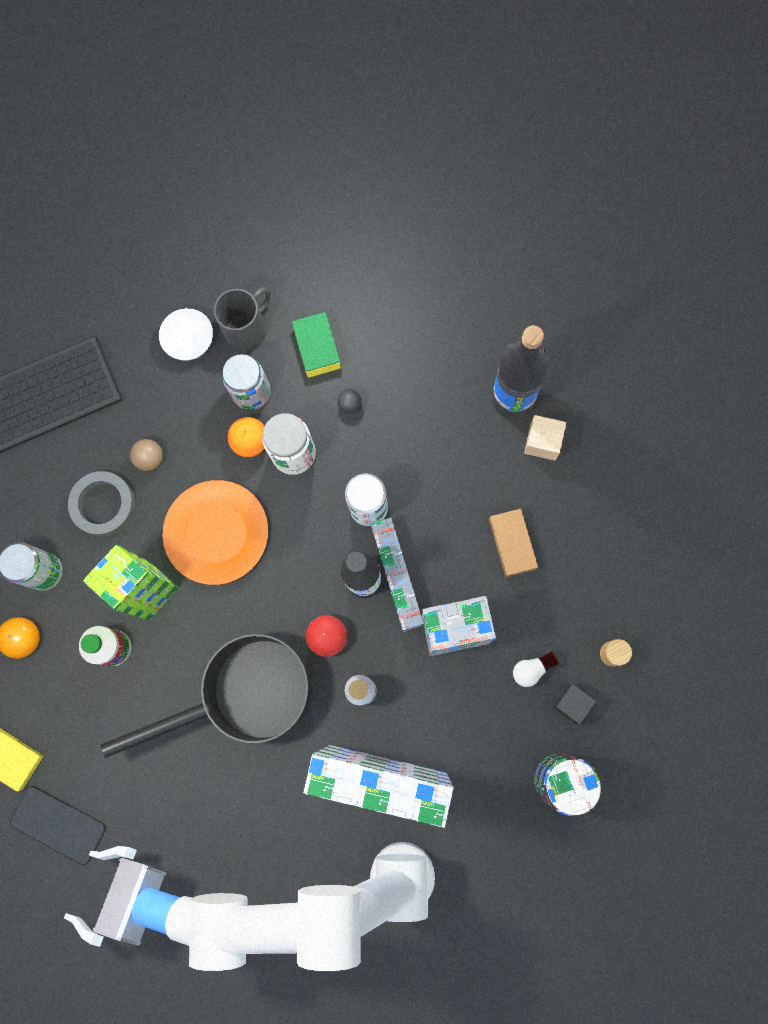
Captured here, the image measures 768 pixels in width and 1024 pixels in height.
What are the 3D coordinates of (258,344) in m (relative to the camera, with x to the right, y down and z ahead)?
(-0.225, -0.300, 1.757)

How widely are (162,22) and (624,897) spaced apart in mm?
1791

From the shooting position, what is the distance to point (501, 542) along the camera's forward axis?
1.65 meters

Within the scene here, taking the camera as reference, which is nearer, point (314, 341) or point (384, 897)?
point (384, 897)

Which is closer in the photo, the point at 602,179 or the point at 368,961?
the point at 368,961

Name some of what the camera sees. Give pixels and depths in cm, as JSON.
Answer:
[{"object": "box", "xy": [458, 625], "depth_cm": 149.4}, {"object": "jar", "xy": [246, 382], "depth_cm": 163.8}]

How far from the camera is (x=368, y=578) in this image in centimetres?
151.6

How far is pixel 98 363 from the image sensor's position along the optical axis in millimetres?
1750

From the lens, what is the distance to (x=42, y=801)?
1616 mm

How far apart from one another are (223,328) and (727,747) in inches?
42.99

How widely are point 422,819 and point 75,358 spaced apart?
3.332 feet

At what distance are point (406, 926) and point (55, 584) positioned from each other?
0.81 metres

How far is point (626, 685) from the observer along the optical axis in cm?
163.0

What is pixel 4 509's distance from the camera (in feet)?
5.65

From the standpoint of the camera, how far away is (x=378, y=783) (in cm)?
132.2

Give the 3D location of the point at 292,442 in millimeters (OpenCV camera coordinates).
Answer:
(-149, -113, 1597)

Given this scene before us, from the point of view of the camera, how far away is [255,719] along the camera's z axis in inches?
64.35

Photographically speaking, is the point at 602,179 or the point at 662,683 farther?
the point at 602,179
